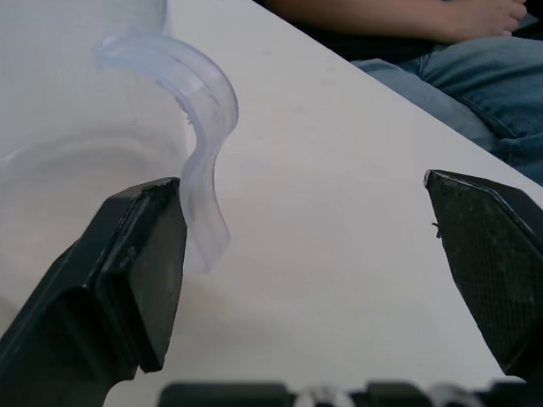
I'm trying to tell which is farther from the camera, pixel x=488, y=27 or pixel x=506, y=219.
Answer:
Pixel x=488, y=27
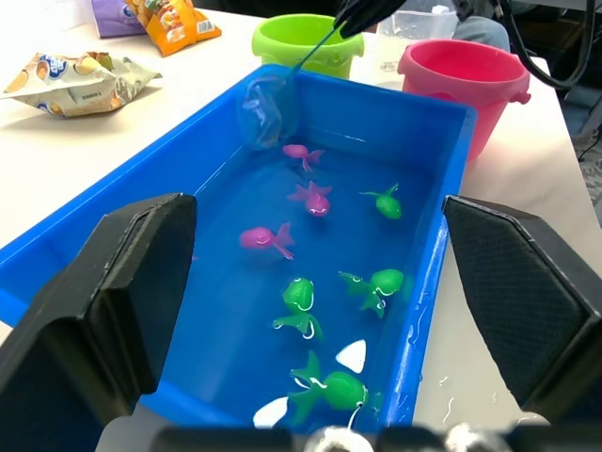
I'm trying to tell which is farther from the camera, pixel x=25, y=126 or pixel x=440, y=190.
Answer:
Pixel x=25, y=126
